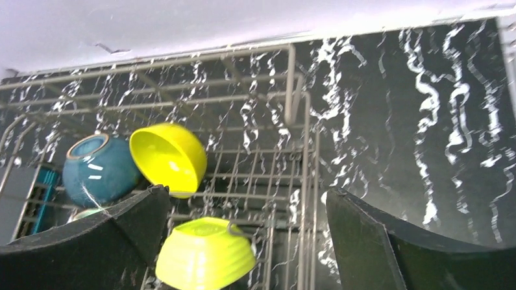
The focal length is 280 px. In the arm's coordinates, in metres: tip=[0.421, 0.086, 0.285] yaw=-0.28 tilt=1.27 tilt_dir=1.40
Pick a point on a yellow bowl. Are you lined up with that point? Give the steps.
Yellow bowl: at (178, 170)
Spot straight below the gripper: (314, 239)
Offset right in the image ≈ -0.184 m
Offset up in the image ≈ 0.101 m
Image right, in the arm's axes = (cos(yaw), sin(yaw)) = (cos(-0.28), sin(-0.28)) = (0.961, -0.276)
Image up, in the arm's axes = (-sin(yaw), cos(yaw)) = (0.276, 0.961)
Move = offset right × image right + offset up × image up = -0.184 × (0.961, -0.276) + 0.101 × (0.276, 0.961) = (-0.149, 0.148) m
Goal = tip + move = (0.421, 0.086) + (-0.149, 0.148) = (0.272, 0.234) m
Length of the move = √((-0.149)² + 0.148²) = 0.210 m
Lined up (within 0.02 m)? 0.210 ≥ 0.02, so no
